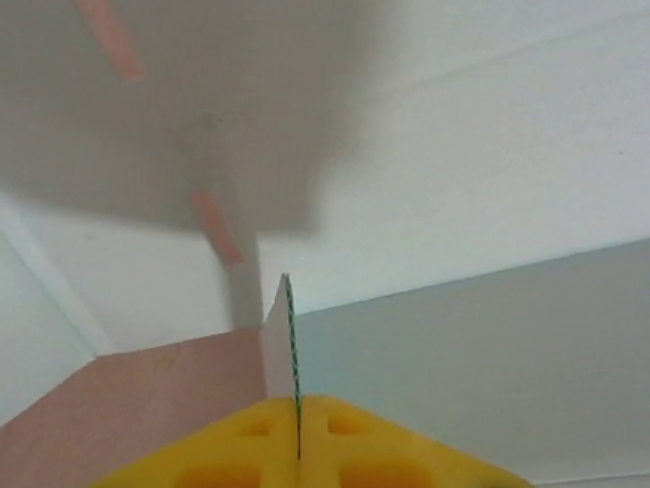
Question: Is the surface at x=171, y=482 further away from the camera than the surface at x=18, y=439? (yes/no)
Answer: no

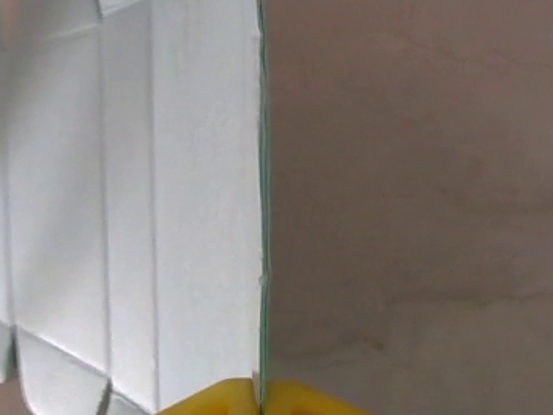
Question: Is the surface at x=527, y=224 further away from the camera than the surface at x=68, y=262? (yes/no)
Answer: no

